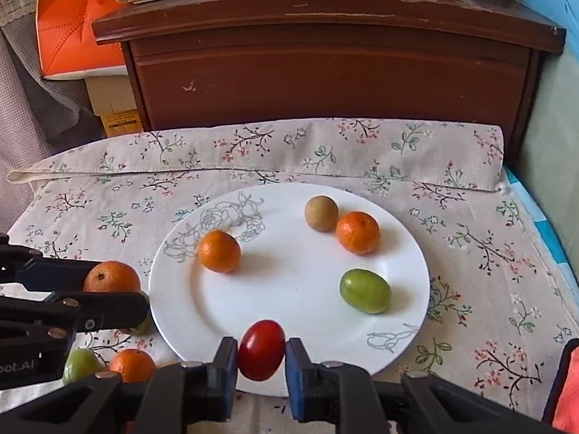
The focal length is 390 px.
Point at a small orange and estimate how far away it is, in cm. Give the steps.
Position in the image: (218, 250)
Opposite edges: (197, 246), (241, 257)
Size in pixels = sqrt((241 - 197)^2 + (257 - 246)^2) = 45 px
Actual size: about 3.3 cm
Depth = focal length * actual size / size in pixels = 390 * 3.3 / 45 = 28.6 cm
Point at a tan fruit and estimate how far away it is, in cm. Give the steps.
Position in the image: (320, 214)
Opposite edges: (321, 195), (321, 232)
Size in pixels = 232 - 195 = 37 px
Actual size: about 3.0 cm
Depth = focal length * actual size / size in pixels = 390 * 3.0 / 37 = 31.6 cm
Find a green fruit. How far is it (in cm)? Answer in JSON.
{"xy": [365, 291], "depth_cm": 24.4}
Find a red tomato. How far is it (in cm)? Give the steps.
Position in the image: (262, 350)
Opposite edges: (252, 380), (271, 320)
Size in pixels = sqrt((271 - 252)^2 + (380 - 320)^2) = 63 px
Actual size: about 2.3 cm
Depth = focal length * actual size / size in pixels = 390 * 2.3 / 63 = 14.2 cm
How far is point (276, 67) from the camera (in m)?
0.360
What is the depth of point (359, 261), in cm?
29.0
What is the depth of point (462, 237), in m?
0.308
